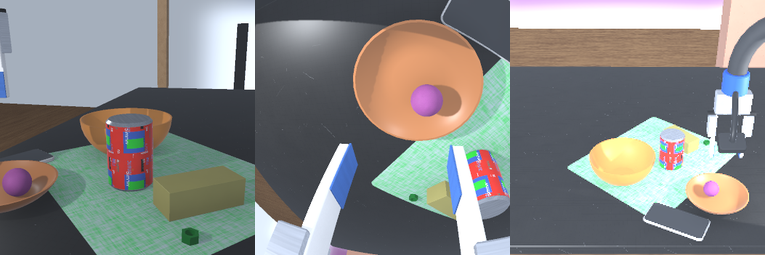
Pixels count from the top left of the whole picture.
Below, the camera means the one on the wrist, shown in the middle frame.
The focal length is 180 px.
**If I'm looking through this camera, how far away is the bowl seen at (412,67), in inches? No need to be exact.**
9 in

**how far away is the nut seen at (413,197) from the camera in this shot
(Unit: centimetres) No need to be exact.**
39 cm

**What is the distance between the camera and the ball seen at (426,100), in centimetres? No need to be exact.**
20 cm

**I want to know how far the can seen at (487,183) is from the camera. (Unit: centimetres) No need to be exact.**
22 cm

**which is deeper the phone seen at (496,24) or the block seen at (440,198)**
The block

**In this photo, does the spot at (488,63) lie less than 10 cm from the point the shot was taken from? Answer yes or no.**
No

